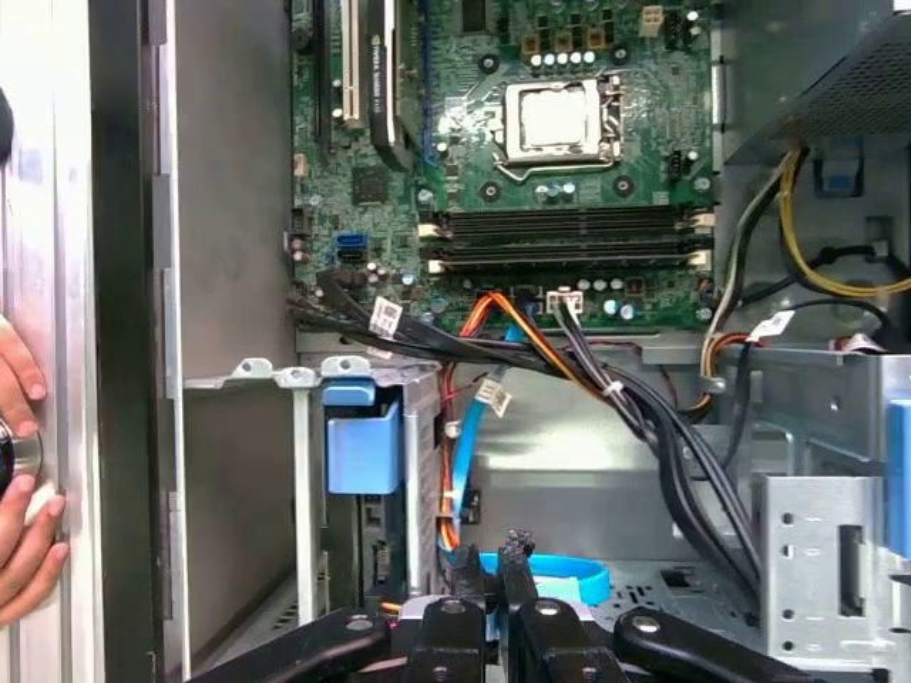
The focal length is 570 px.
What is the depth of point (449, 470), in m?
0.28
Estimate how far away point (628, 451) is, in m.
0.34
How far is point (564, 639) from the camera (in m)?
0.10
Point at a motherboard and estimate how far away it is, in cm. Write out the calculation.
Location: (514, 148)
Edge pixels: (293, 166), (712, 166)
Size in the image = 712 − 293 = 419 px
Actual size ≈ 24.2 cm
Depth = focal length × actual size / size in the image = 570 × 24.2 / 419 = 32.9 cm
